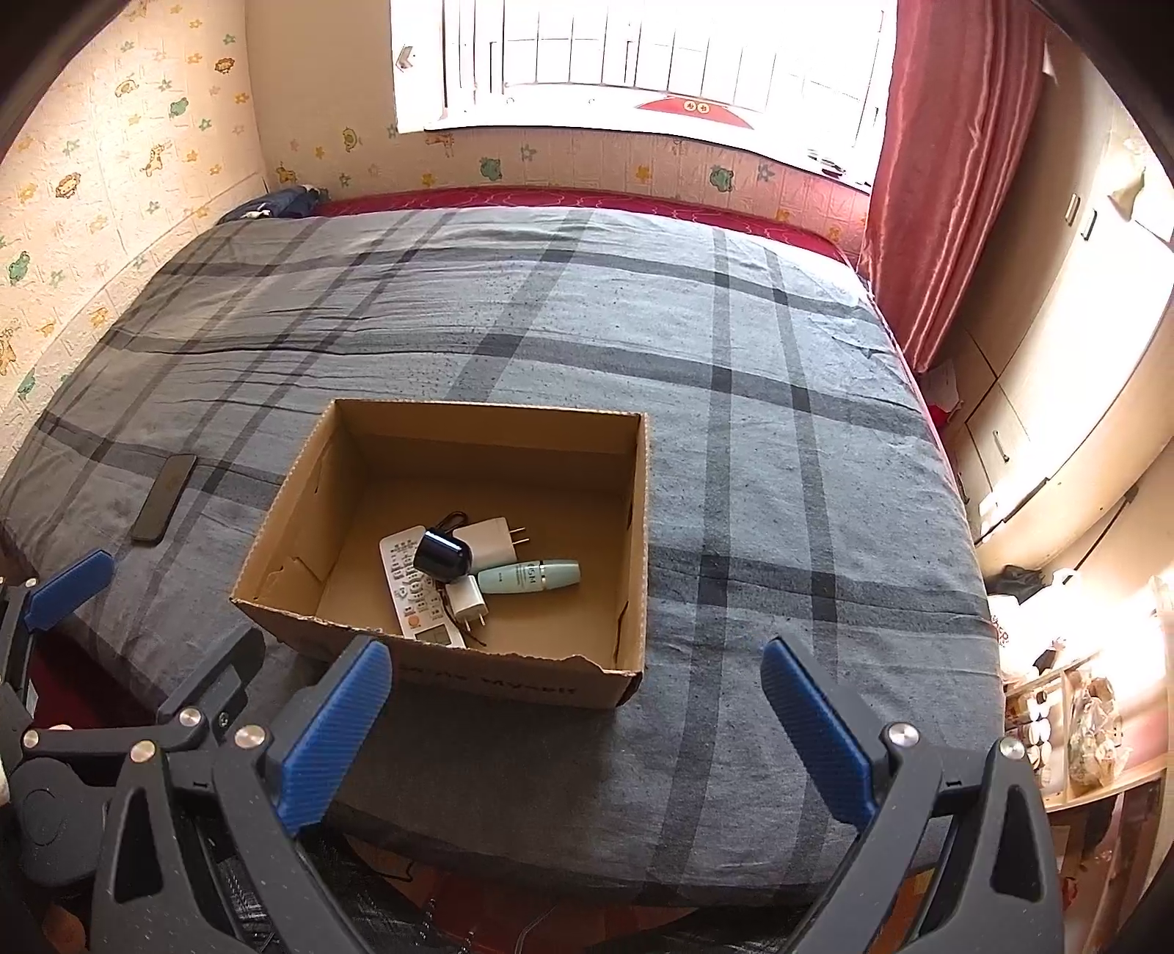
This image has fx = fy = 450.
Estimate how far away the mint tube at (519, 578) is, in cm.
38.4
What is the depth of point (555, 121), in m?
0.965
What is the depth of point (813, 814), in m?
0.273
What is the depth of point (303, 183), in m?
1.133
